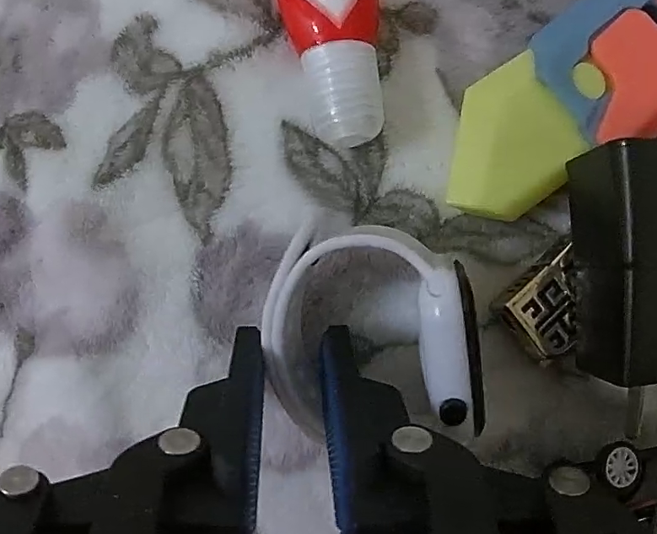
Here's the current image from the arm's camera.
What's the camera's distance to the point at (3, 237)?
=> about 132 millimetres
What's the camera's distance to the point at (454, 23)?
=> about 134 millimetres
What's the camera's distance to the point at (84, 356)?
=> about 131 millimetres
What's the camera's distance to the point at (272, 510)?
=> about 130 millimetres
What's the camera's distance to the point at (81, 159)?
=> about 132 millimetres
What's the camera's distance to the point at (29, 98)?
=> about 133 millimetres
